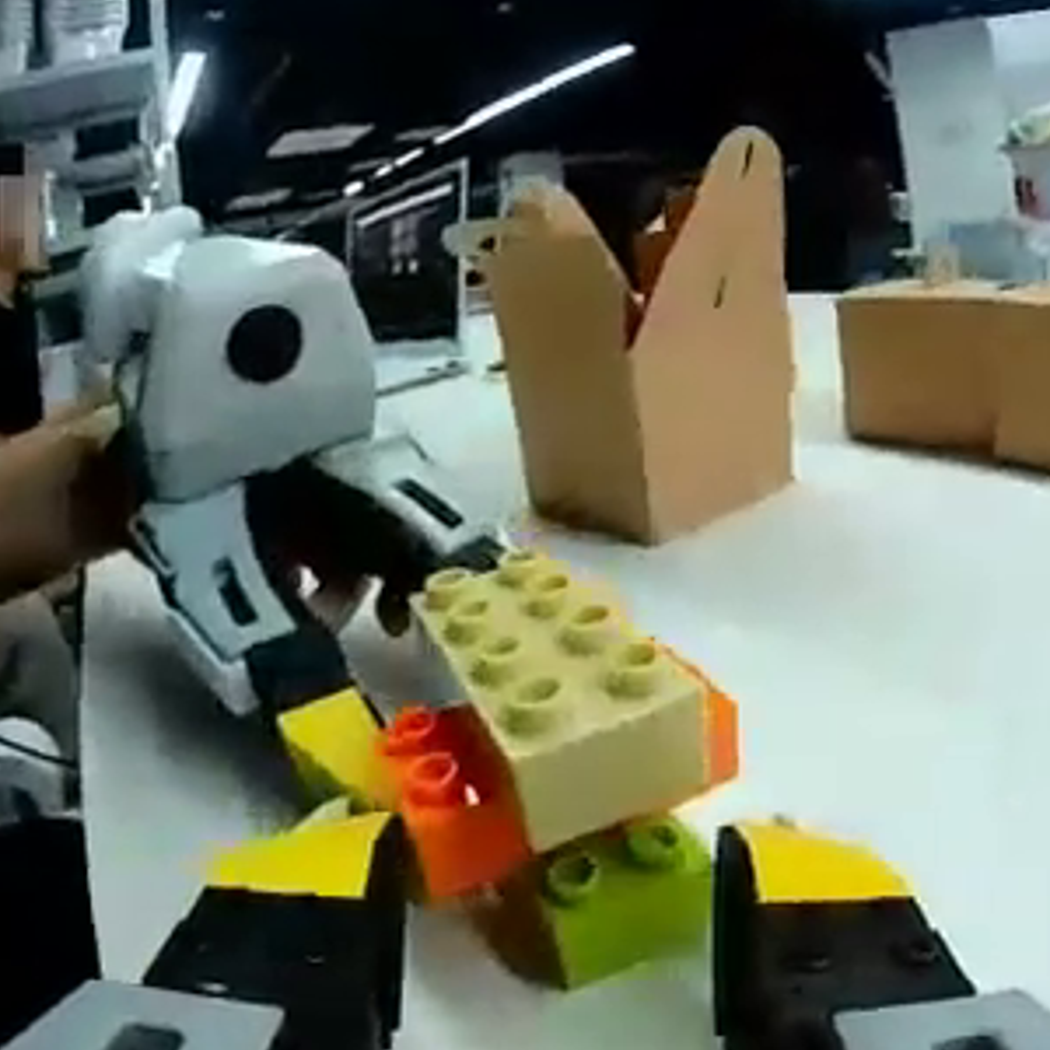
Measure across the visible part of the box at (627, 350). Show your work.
Actual span: about 13.3 cm
Edge pixels: (508, 374), (790, 318)
Span in the image = sqrt((790 - 508)^2 + (374 - 318)^2) = 288 px
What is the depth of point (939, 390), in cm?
35.0
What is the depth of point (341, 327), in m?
0.204
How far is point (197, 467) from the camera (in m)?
0.196
